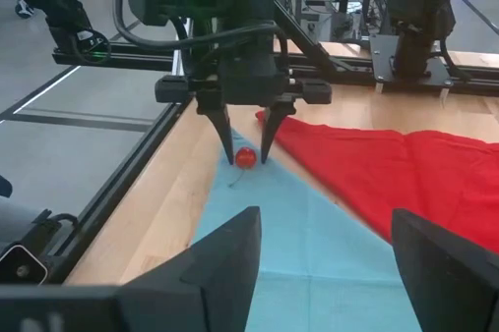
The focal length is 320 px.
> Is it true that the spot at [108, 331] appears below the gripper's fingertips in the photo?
Yes
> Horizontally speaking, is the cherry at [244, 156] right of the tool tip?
No
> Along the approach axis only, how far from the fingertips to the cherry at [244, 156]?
263 mm
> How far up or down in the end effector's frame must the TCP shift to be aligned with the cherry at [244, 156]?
Down: 57 mm
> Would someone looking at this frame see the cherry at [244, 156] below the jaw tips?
No
